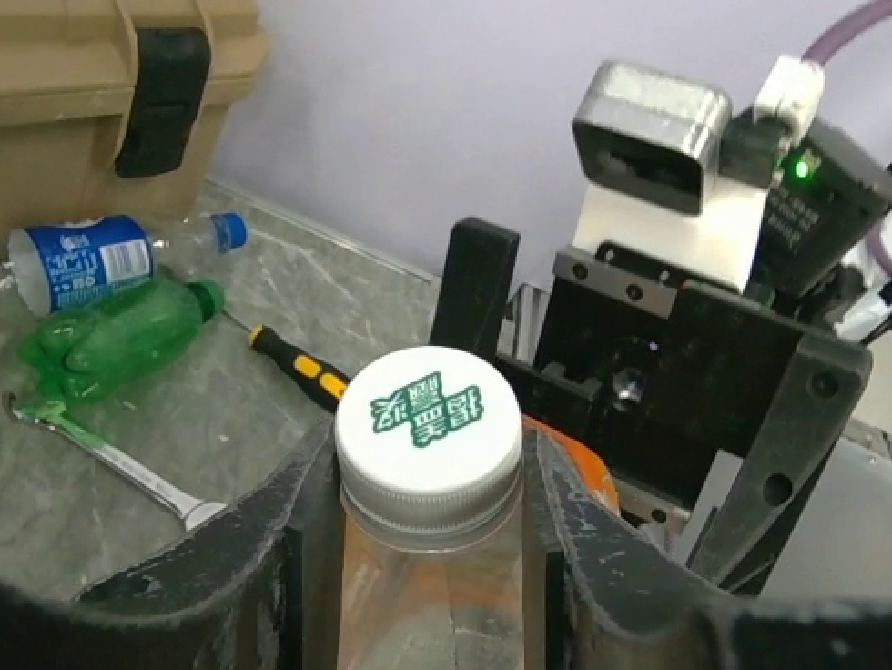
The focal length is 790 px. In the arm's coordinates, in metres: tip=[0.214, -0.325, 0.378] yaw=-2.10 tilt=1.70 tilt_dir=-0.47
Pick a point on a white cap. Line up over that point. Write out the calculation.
White cap: pixel (428, 421)
Going straight down, the gripper lands: below the picture
Gap right in the picture ≈ -0.010 m
Gap up in the picture ≈ -0.013 m, ignoring height (the point only appears above the landing spot because of the viewpoint)
Picture right, in the arm's axes = (cos(yaw), sin(yaw)) = (cos(-2.10), sin(-2.10)) = (-0.505, -0.863)
Picture up, in the arm's axes = (-sin(yaw), cos(yaw)) = (0.863, -0.505)
Move = gap right × picture right + gap up × picture up = -0.010 × (-0.505, -0.863) + (-0.013) × (0.863, -0.505) = (-0.006, 0.015) m
Target = tip + move = (0.214, -0.325) + (-0.006, 0.015) = (0.208, -0.310) m
Distance to move = √((-0.006)² + 0.015²) = 0.016 m
Lined up before moving (within 0.02 m)? 0.016 < 0.02, so yes
